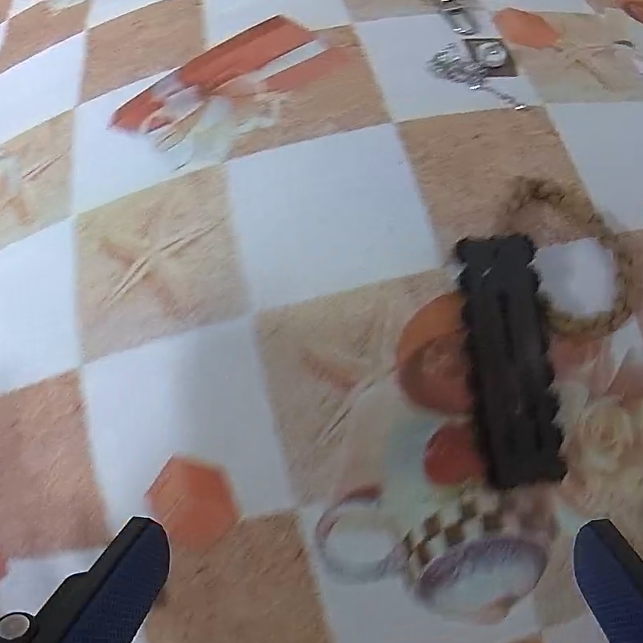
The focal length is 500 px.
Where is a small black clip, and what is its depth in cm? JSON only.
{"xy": [514, 402], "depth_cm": 15.0}
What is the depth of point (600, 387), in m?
0.157
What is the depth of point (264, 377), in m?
0.156
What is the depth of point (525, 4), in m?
0.187
